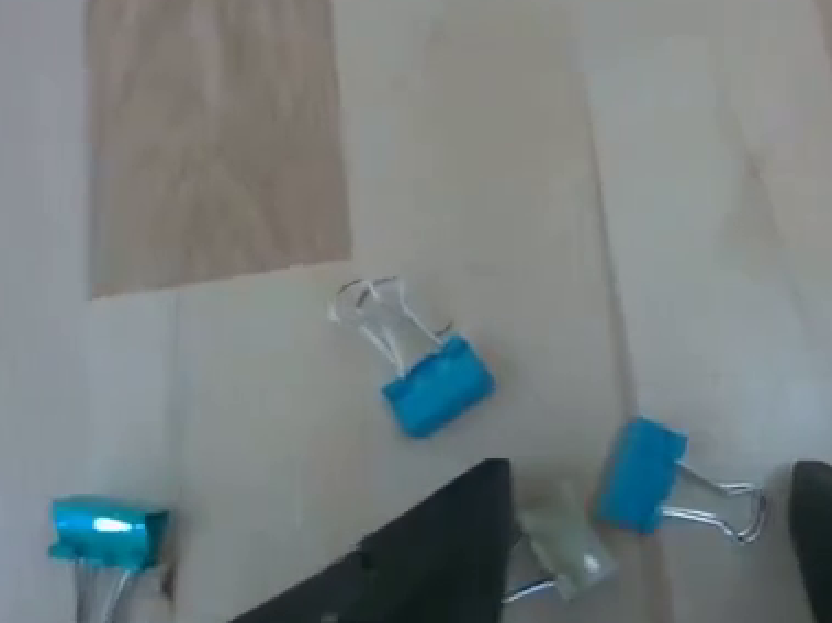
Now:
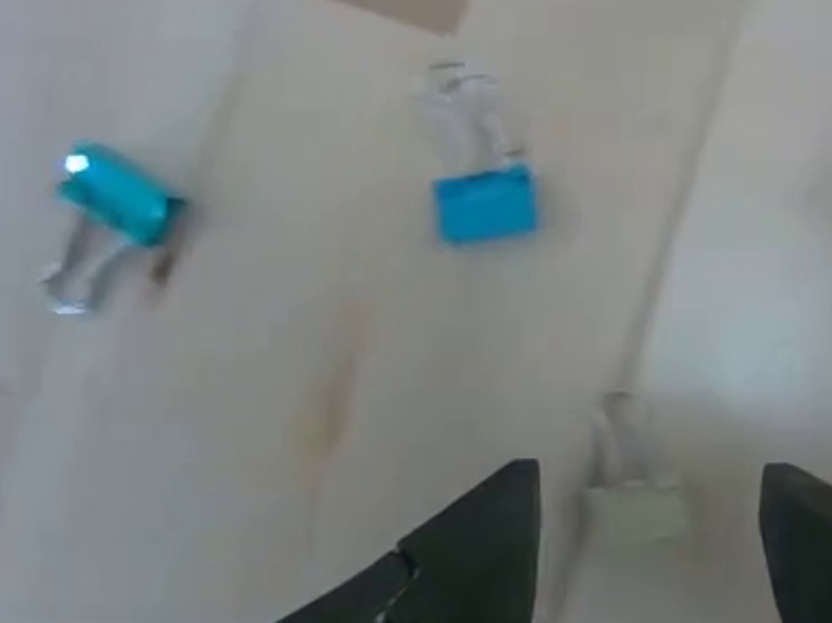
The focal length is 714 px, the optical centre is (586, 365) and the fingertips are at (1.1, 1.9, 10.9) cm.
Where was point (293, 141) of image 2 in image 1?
[243, 410]
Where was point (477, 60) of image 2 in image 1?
[376, 269]
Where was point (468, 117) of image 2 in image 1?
[389, 317]
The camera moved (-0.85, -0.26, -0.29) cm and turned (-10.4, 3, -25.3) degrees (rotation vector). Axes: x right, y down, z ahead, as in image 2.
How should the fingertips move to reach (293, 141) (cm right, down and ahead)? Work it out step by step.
Same point in image 1: (243, 410)
Lens distortion: small
Corrected for the turn = (243, 410) rotated by (10.4, -3, 25.3) degrees = (231, 116)
Disparity in x = 231 − 293 = -62 px
Pixels from centre = 231 − 586 = -355 px
Depth = (focal length × move right − pixels from centre × move ahead) / disparity = (714 × (-0.85) − (-355) × (-0.29)) / (-62) = (-606.9 − 102.95) / (-62) = -709.85 / (-62) = 11.4 cm
Right of the camera = (x − centre x) × depth / focal length = (293 − 586) × 11.4 / 714 = -4.7 cm
Down from the camera = (y − centre y) × depth / focal length = (141 − 365) × 11.4 / 714 = -3.6 cm
Offset = (right, down, depth) − fingertips = (-4.7, -3.6, 11.4) − (1.1, 1.9, 10.9) = (-5.8, -5.5, 0.5) cm
Would the fingertips close on that exact spot? no
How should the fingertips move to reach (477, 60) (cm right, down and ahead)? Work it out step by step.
Same point in image 1: (376, 269)
Lens distortion: small
Corrected for the turn = (376, 269) rotated by (10.4, -3, 25.3) degrees = (419, 37)
Disparity in x = 419 − 477 = -58 px
Pixels from centre = 419 − 586 = -167 px
Depth = (focal length × move right − pixels from centre × move ahead) / disparity = (714 × (-0.85) − (-167) × (-0.29)) / (-58) = (-606.9 − 48.43) / (-58) = -655.33 / (-58) = 11.3 cm
Right of the camera = (x − centre x) × depth / focal length = (477 − 586) × 11.3 / 714 = -1.7 cm
Down from the camera = (y − centre y) × depth / focal length = (60 − 365) × 11.3 / 714 = -4.8 cm
Offset = (right, down, depth) − fingertips = (-1.7, -4.8, 11.3) − (1.1, 1.9, 10.9) = (-2.8, -6.7, 0.4) cm
Would the fingertips close on that exact spot? no
